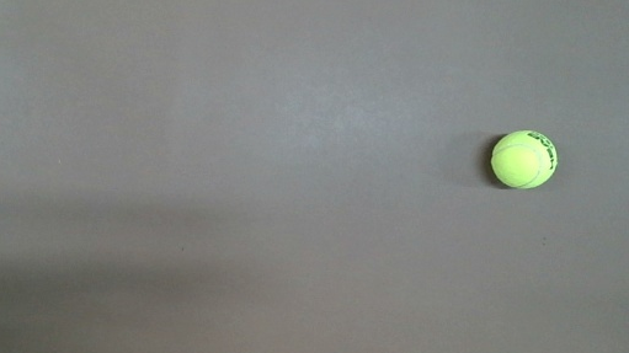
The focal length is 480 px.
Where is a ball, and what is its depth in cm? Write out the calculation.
Location: (523, 160)
Edge pixels: (524, 130), (524, 188)
Apparent span = 188 − 130 = 58 px
True span ≈ 6.5 cm
Depth = focal length × true span ÷ apparent span = 480 × 6.5 ÷ 58 = 53.8 cm
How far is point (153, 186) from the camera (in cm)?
57.3
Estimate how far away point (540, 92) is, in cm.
56.0
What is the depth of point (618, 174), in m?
0.57
